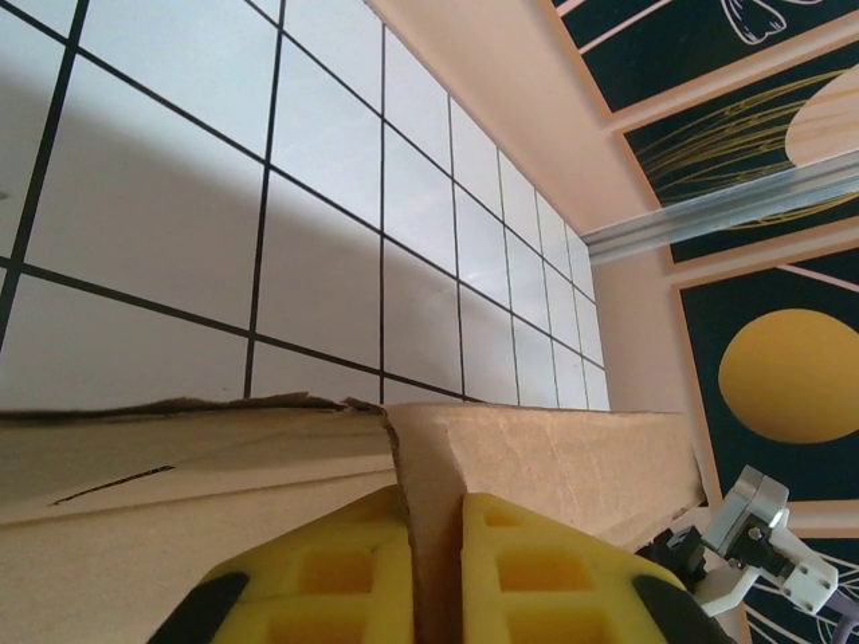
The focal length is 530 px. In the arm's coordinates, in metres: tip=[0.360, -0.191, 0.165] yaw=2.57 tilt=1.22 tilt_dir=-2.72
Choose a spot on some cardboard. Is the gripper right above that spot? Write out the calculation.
Cardboard: at (94, 482)
Spot straight below the gripper: (56, 540)
Error right in the picture: about 0.007 m
Error up in the picture: about 0.019 m
Picture right, in the arm's axes = (cos(yaw), sin(yaw)) = (cos(2.57), sin(2.57)) = (-0.841, 0.541)
Picture up, in the arm's axes = (-sin(yaw), cos(yaw)) = (-0.541, -0.841)
Move = error right * picture right + error up * picture up = 0.007 * (-0.841, 0.541) + 0.019 * (-0.541, -0.841) = (-0.016, -0.012) m
Target = tip + move = (0.360, -0.191) + (-0.016, -0.012) = (0.344, -0.203) m
Distance to move = sqrt((-0.016)^2 + (-0.012)^2) = 0.02000 m
Lined up (within 0.02 m)? 0.02000 >= 0.02, so no
